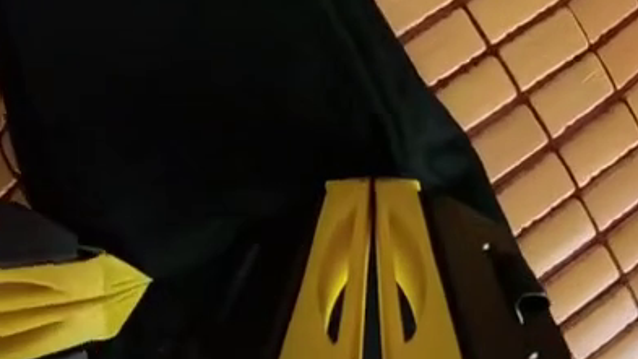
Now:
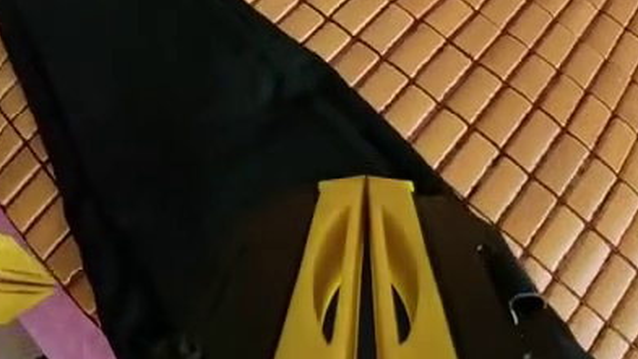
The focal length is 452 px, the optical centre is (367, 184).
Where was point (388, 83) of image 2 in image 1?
[547, 188]
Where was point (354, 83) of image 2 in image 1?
[500, 176]
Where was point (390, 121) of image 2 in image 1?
[530, 246]
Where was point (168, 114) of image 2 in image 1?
[204, 163]
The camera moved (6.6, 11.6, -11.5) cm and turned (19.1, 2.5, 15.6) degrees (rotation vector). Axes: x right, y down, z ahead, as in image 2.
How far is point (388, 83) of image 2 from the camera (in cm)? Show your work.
In image 1: (547, 188)
Lens distortion: too large to triangulate
Depth by eye ≈ 31.1 cm
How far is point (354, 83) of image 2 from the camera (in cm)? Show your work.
In image 1: (500, 176)
Lens distortion: small
Corrected for the turn = (500, 176) rotated by (-19.1, -2.5, -15.6) degrees = (497, 294)
Shift in y = 294 - 83 = 211 px
Pixels from centre = 294 - 184 = 110 px
Depth = (focal length · move down - pixels from centre · move ahead) / shift = (452 · 11.6 - 110 · (-11.5)) / 211 = (5243.2 - (-1265)) / 211 = 6508.2 / 211 = 30.8 cm
